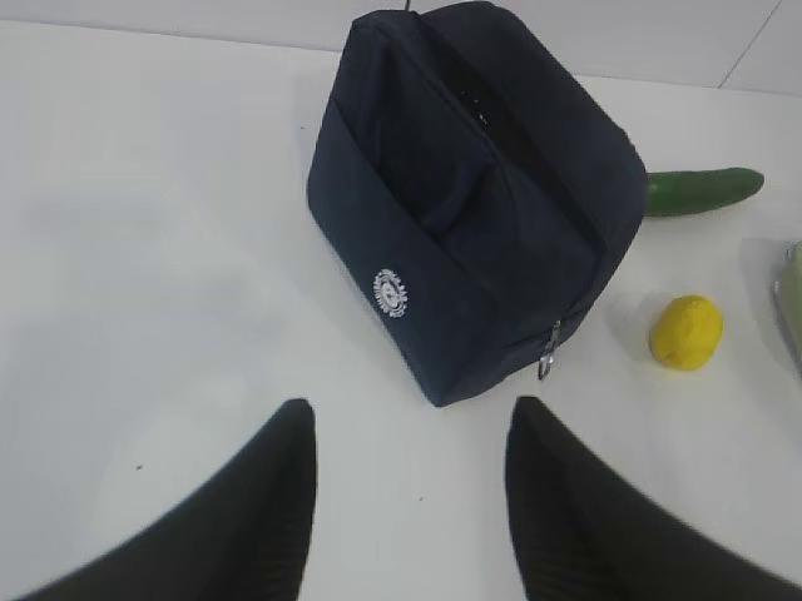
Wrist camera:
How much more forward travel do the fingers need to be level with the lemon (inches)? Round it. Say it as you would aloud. thirteen inches
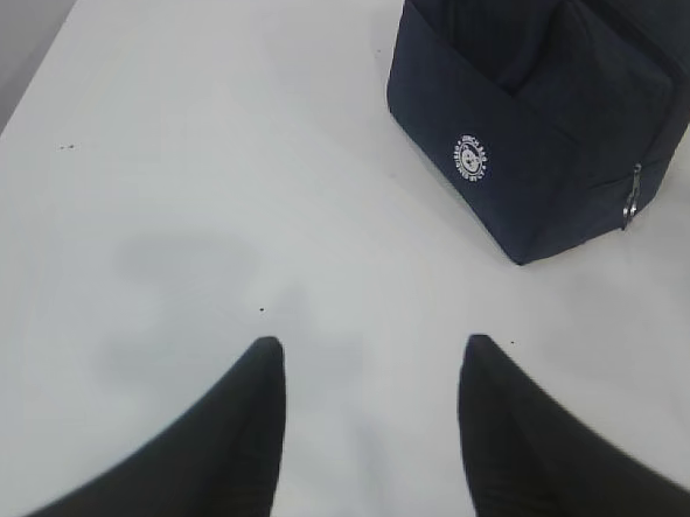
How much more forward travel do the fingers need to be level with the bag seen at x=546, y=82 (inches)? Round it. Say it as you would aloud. ten inches
